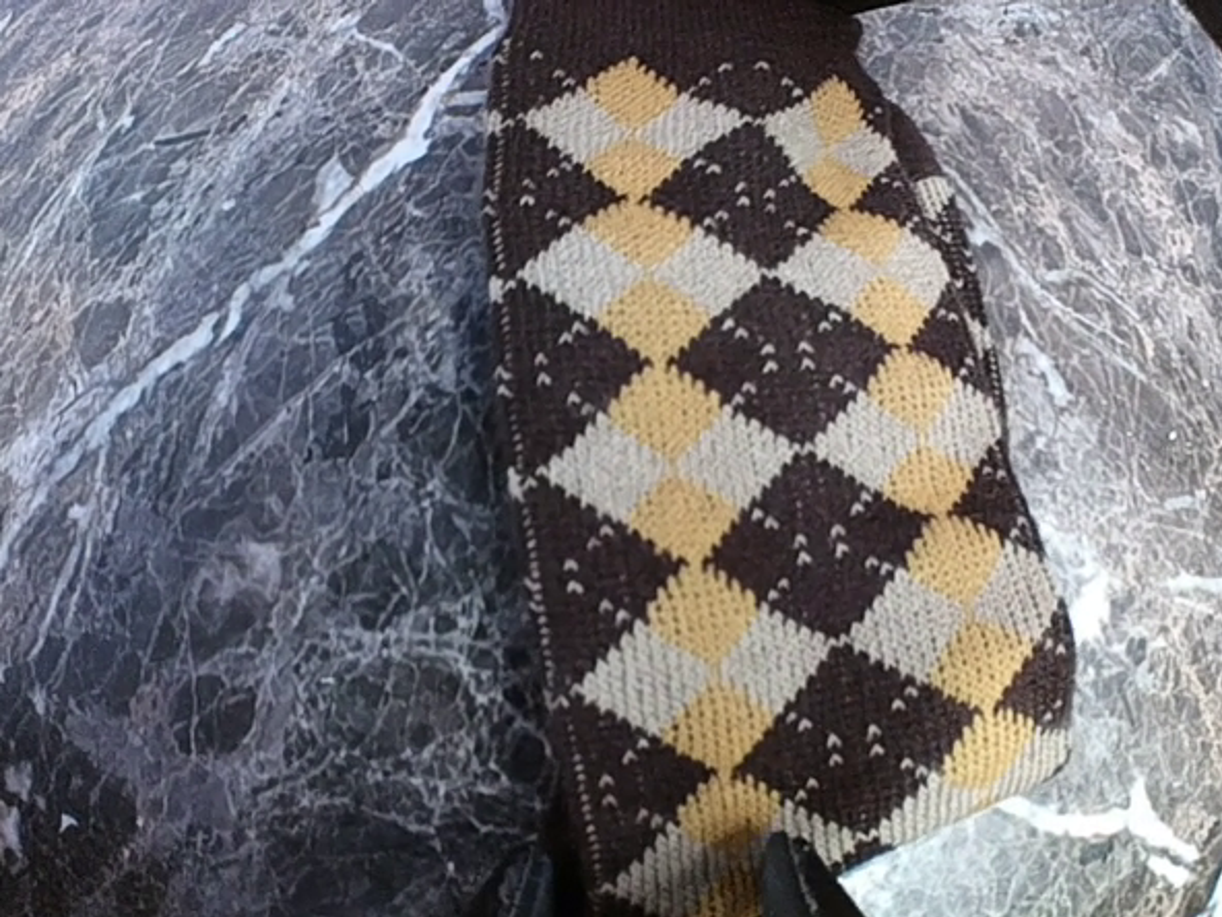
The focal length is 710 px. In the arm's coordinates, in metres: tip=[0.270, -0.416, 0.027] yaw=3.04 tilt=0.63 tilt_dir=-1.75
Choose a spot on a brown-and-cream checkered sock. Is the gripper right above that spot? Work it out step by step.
Brown-and-cream checkered sock: at (799, 614)
Spot straight below the gripper: (657, 863)
Gap right in the image ≈ 0.020 m
Gap up in the image ≈ 0.036 m
Image right, in the arm's axes = (cos(yaw), sin(yaw)) = (cos(3.04), sin(3.04)) = (-0.995, 0.101)
Image up, in the arm's axes = (-sin(yaw), cos(yaw)) = (-0.101, -0.995)
Move = gap right × image right + gap up × image up = 0.020 × (-0.995, 0.101) + 0.036 × (-0.101, -0.995) = (-0.024, -0.034) m
Goal = tip + move = (0.270, -0.416) + (-0.024, -0.034) = (0.246, -0.450) m
Length of the move = √((-0.024)² + (-0.034)²) = 0.042 m
Lined up (within 0.02 m)? 0.042 ≥ 0.02, so no
